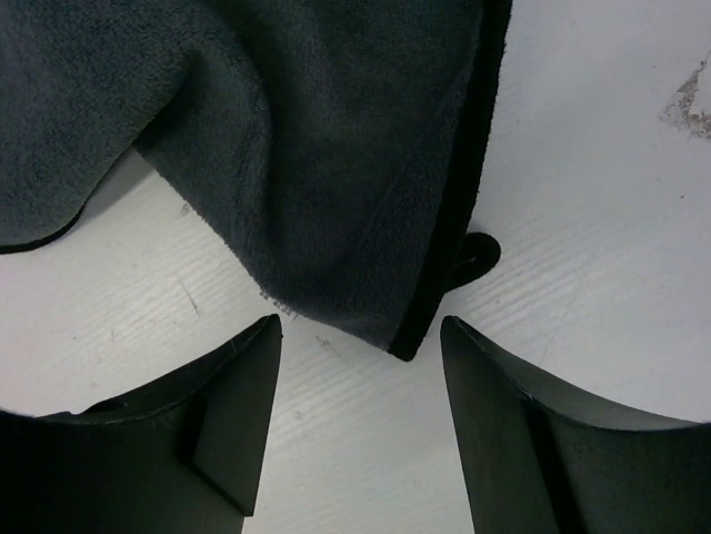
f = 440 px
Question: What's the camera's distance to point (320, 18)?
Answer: 0.144 m.

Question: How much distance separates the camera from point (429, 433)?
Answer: 0.198 m.

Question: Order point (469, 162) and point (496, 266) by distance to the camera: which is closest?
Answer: Point (469, 162).

